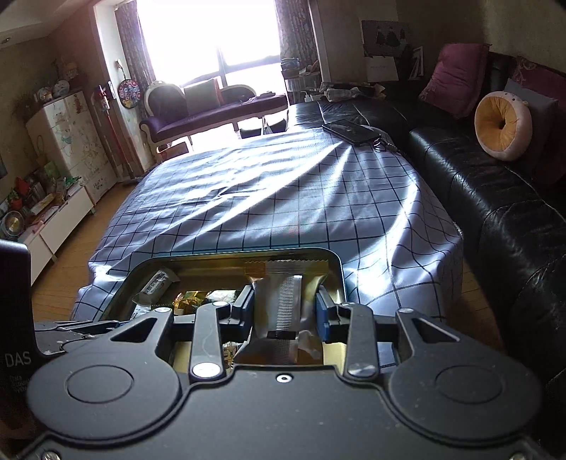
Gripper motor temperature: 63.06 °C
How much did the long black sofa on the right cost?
I can't tell its price from the photo.

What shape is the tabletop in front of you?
The tabletop is roughly rectangular.

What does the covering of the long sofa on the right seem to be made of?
Black leather or imitation leather.

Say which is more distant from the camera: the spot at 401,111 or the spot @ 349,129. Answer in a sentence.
The spot at 401,111 is deeper.

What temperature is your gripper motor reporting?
63.06 °C

